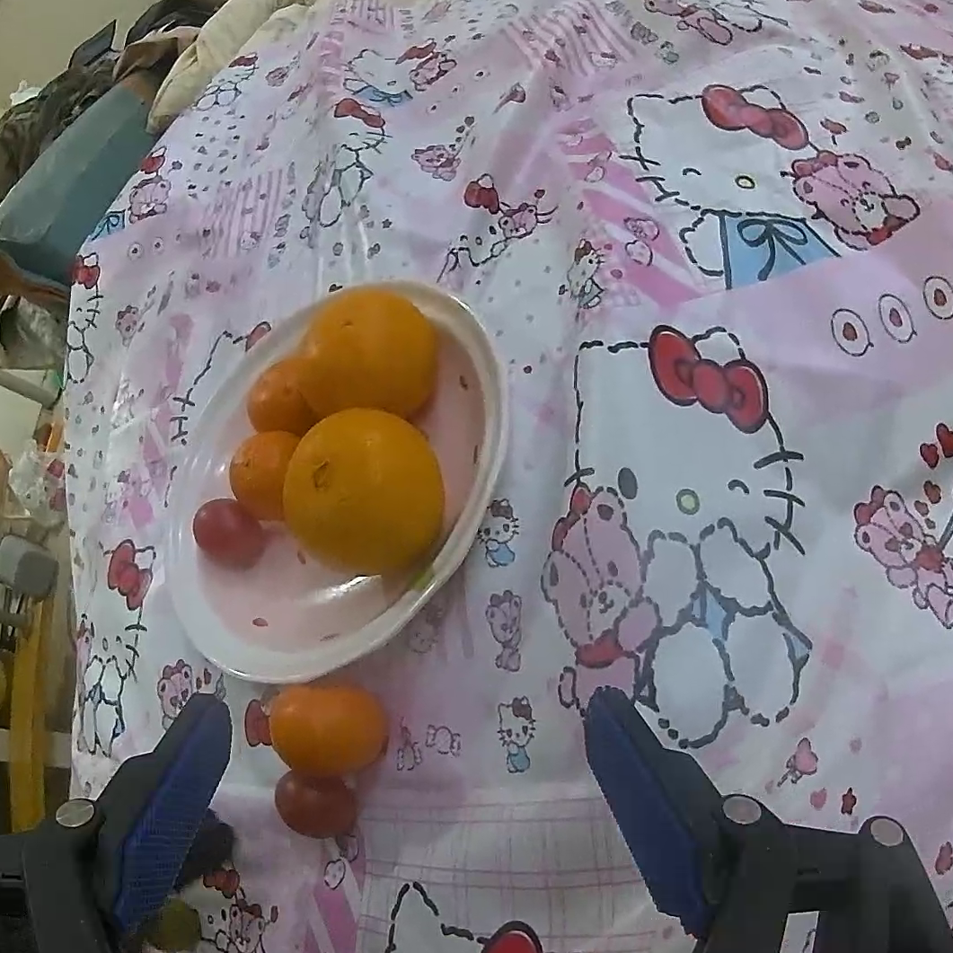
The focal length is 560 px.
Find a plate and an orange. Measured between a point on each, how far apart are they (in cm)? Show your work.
Plate: at (286, 620), depth ≈ 24.6 cm
Orange: at (362, 481), depth ≈ 18.4 cm
Offset across the image ≈ 6.7 cm
Depth offset = 24.6 − 18.4 = 6.2 cm
Total distance = √(offset across the image² + depth offset²) = √(6.7² + 6.2²) = 9.1 cm
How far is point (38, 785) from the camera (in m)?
1.145
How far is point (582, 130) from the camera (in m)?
0.220
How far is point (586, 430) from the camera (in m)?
0.175
